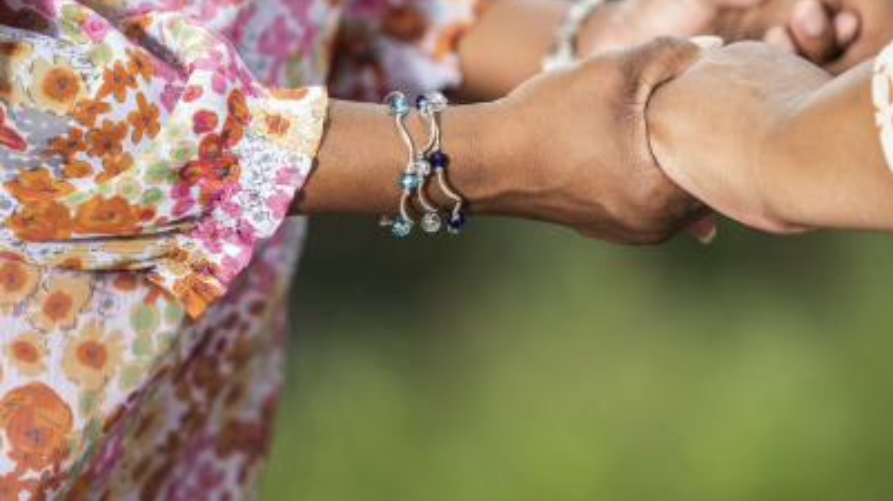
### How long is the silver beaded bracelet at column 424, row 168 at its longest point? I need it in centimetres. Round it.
~6 centimetres

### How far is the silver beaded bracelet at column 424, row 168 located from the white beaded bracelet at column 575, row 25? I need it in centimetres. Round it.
~30 centimetres

